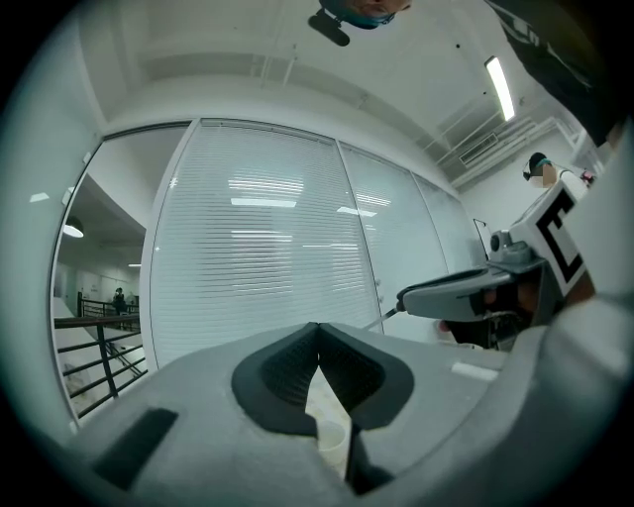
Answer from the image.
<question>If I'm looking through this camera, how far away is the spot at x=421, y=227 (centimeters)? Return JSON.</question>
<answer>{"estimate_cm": 114.6}</answer>
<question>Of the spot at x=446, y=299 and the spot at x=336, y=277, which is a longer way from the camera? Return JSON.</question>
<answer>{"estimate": "spot at x=336, y=277"}</answer>
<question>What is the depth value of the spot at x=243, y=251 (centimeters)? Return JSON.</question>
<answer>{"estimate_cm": 57.8}</answer>
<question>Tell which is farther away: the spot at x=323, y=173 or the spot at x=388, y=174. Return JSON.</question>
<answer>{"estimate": "spot at x=388, y=174"}</answer>
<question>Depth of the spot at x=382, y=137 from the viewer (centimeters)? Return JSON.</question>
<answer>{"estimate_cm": 143.2}</answer>
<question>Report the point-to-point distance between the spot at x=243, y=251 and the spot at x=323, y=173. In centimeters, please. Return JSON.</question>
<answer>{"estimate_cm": 65.8}</answer>
